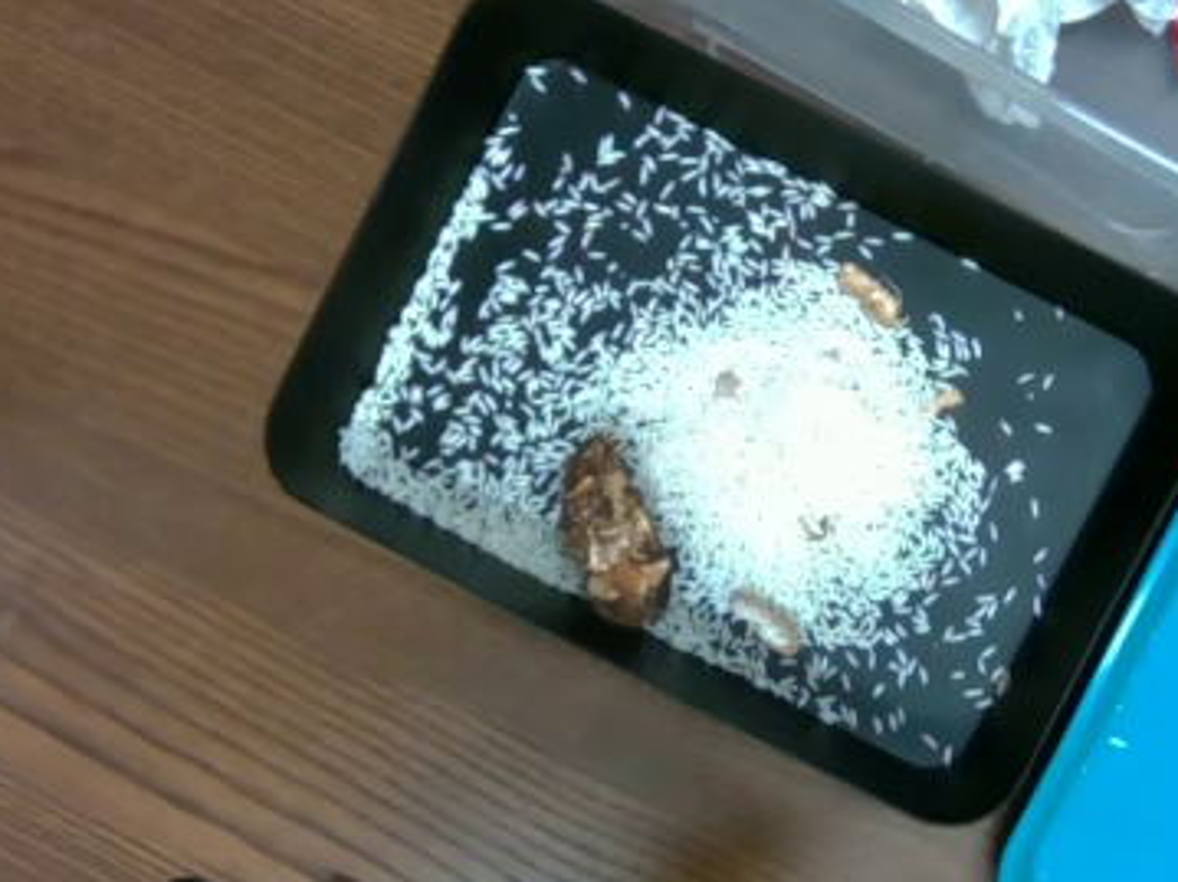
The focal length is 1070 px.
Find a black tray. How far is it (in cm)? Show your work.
Pixel: (529, 24)
Endpoints: (368, 213), (1128, 593)
Size in the image = √((1128 - 368)² + (593 - 213)²) = 850 px
True size ≈ 28.4 cm
Distance = focal length · true size / size in the image = 1070 · 28.4 / 850 = 35.8 cm
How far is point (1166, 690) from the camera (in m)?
0.373
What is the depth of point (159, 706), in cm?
38.7
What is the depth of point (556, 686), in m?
0.382
